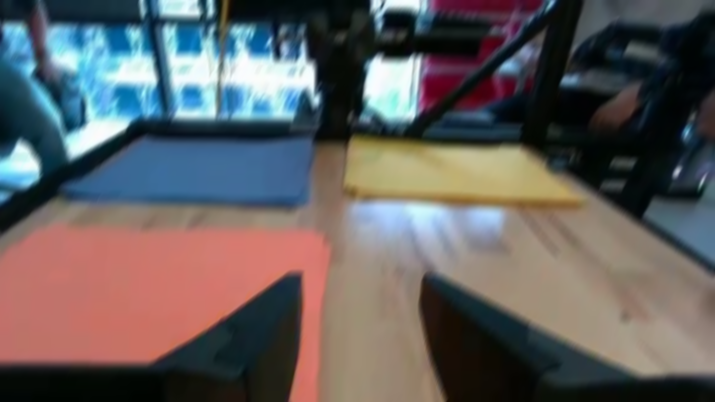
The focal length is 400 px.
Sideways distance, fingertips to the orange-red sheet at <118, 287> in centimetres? 18.2 to the left
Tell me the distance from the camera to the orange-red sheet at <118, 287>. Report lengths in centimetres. 32.2
